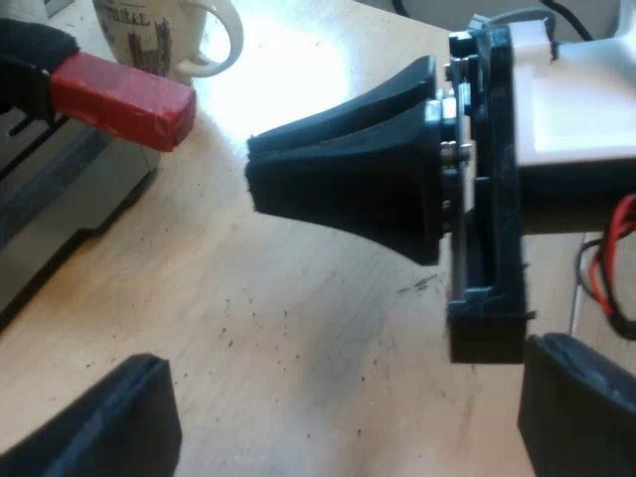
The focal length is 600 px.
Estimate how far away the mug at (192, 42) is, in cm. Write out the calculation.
Physical span ≈ 9.2 cm
Edges: (108, 42), (242, 42)
Span in the image = 242 - 108 = 134 px
Distance = focal length · physical span / span in the image = 600 · 9.2 / 134 = 41.2 cm
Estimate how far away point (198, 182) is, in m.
0.399
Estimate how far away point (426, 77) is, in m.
0.208
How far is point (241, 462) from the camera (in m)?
0.280
